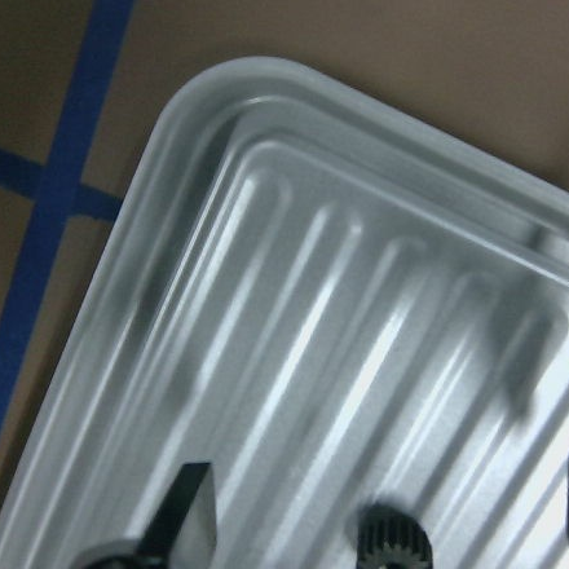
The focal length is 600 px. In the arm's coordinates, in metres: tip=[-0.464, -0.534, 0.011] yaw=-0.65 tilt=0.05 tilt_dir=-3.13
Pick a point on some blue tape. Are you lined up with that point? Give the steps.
Blue tape: pixel (57, 193)
Going straight down, the gripper lands at: (386, 461)
Gap right in the image: about -0.087 m
Gap up in the image: about 0.077 m
Image right, in the arm's axes = (cos(yaw), sin(yaw)) = (cos(-0.65), sin(-0.65)) = (0.796, -0.605)
Image up, in the arm's axes = (-sin(yaw), cos(yaw)) = (0.605, 0.796)
Move = gap right * image right + gap up * image up = -0.087 * (0.796, -0.605) + 0.077 * (0.605, 0.796) = (-0.023, 0.114) m
Target = tip + move = (-0.464, -0.534) + (-0.023, 0.114) = (-0.487, -0.420) m
Distance to move = sqrt((-0.023)^2 + 0.114^2) = 0.116 m
Lined up (within 0.02 m)? 0.116 >= 0.02, so no
